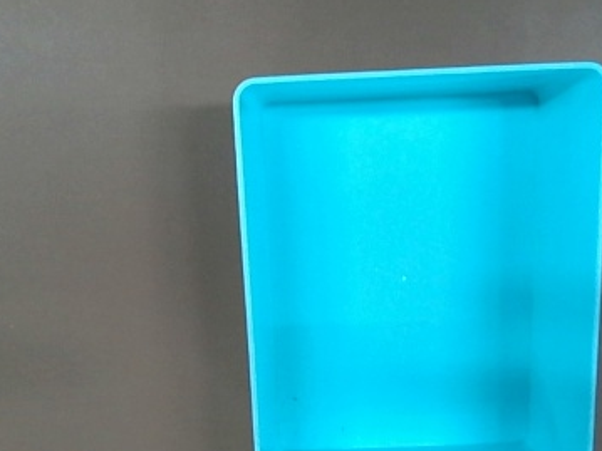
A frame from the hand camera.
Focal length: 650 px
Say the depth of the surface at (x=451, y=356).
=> 0.551 meters
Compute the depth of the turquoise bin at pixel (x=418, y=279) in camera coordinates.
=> 0.542 meters
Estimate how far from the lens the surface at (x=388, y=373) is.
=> 0.552 meters
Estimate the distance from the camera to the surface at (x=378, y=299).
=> 0.544 meters
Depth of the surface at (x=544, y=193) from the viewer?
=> 0.519 meters
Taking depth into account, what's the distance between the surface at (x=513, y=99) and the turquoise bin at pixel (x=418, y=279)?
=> 0.162 meters
